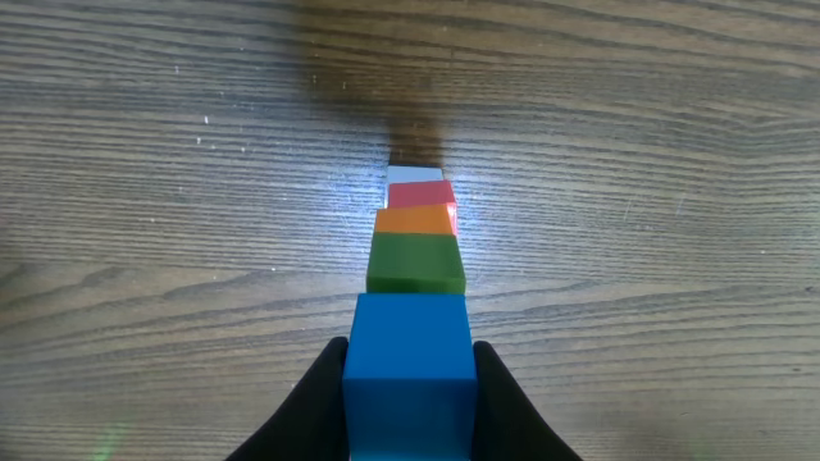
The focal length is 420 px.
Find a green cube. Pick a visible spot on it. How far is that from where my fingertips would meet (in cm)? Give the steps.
Where the fingertips would meet: at (409, 363), depth ≈ 9.9 cm
Green cube: at (414, 266), depth ≈ 10.8 cm
Forward = object depth - fingertip depth = 10.8 - 9.9 = 0.9 cm
Right of the fingertips ≈ 0.1 cm
Down from the fingertips ≈ -2.2 cm
Distance = √(forward² + right² + down²) = √(0.9² + 0.1² + (-2.2)²) = 2.4 cm
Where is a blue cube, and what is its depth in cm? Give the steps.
Pixel: (408, 379)
Edges: (344, 377), (475, 377)
Span in the image = 475 - 344 = 131 px
Physical span ≈ 2.4 cm
Distance from the camera = focal length · physical span / span in the image = 420 · 2.4 / 131 = 7.7 cm
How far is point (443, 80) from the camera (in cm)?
18.7
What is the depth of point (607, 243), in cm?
22.1
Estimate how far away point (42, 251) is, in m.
0.220
